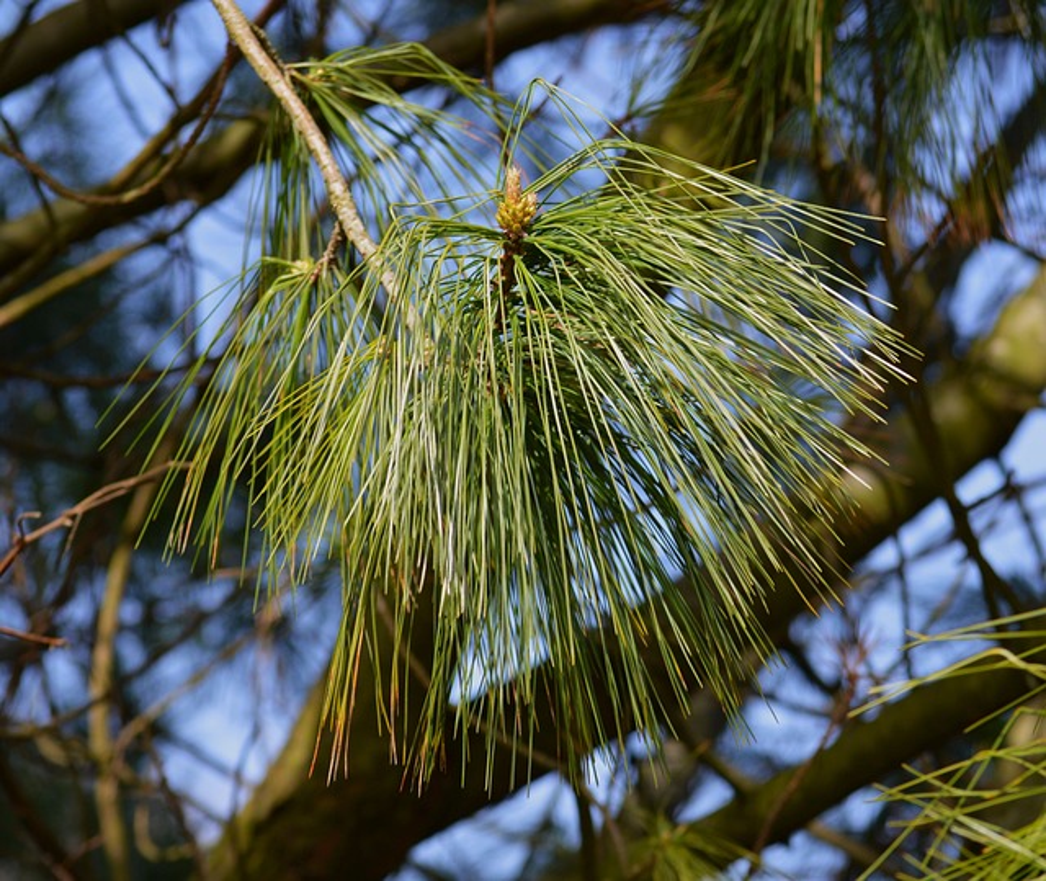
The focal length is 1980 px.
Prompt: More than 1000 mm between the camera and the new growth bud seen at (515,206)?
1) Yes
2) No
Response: 2) No

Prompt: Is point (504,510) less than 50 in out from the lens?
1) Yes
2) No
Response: 1) Yes

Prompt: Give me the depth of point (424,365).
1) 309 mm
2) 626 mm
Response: 2) 626 mm

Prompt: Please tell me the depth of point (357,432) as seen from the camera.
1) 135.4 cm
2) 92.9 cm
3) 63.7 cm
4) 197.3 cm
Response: 3) 63.7 cm

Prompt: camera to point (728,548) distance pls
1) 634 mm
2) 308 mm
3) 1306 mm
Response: 1) 634 mm

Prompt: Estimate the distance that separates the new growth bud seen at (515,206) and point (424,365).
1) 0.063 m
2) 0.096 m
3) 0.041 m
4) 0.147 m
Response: 1) 0.063 m

